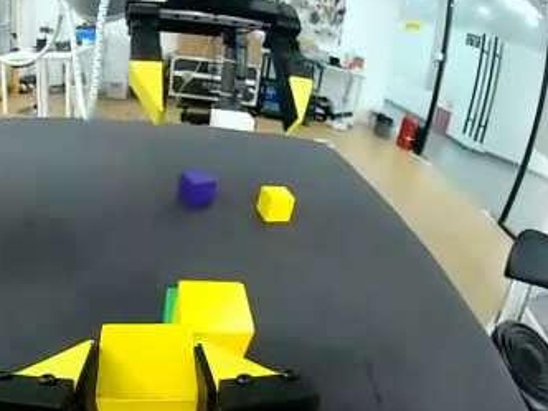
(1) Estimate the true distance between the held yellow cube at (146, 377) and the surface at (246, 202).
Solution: 33.4 cm
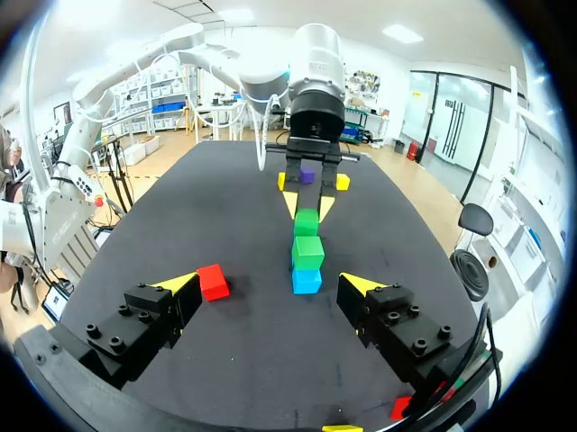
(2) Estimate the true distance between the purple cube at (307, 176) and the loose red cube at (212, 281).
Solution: 33.1 cm
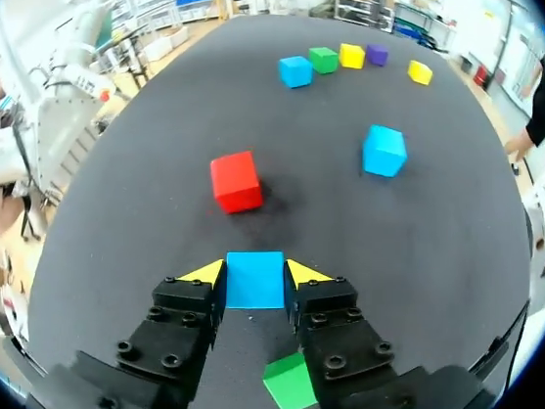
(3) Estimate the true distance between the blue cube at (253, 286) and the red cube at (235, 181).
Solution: 6.8 cm
